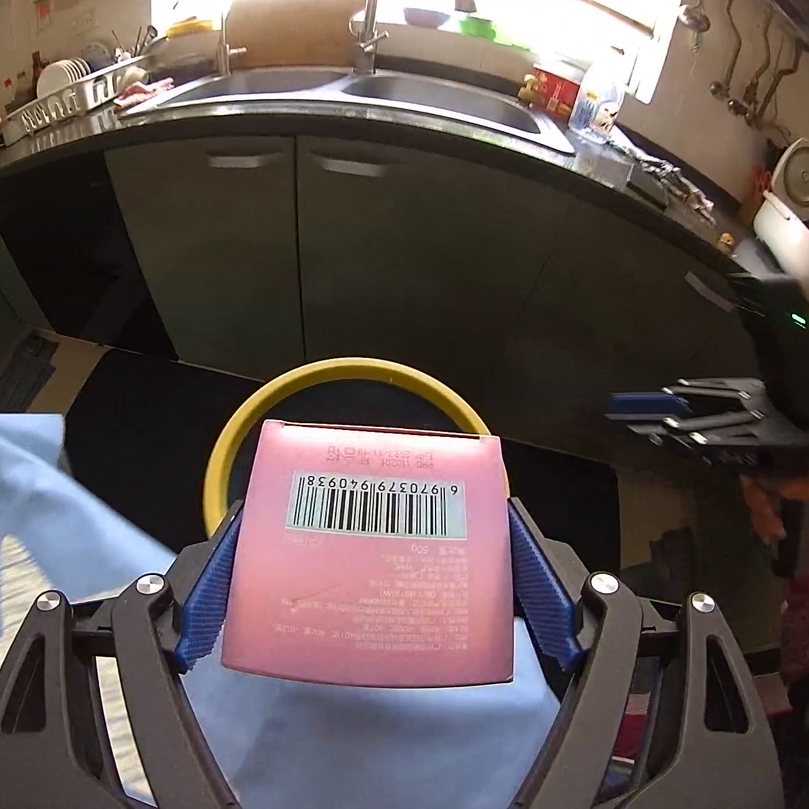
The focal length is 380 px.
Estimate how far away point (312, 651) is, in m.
0.08
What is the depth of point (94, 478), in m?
0.87
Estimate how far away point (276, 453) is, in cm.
11.1
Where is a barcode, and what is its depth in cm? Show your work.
Pixel: (341, 504)
Opposite edges: (289, 500), (464, 512)
Size in pixels = √((464 − 289)² + (512 − 500)²) = 175 px
Actual size ≈ 4.9 cm
Distance = focal length × actual size / size in pixels = 380 × 4.9 / 175 = 10.6 cm
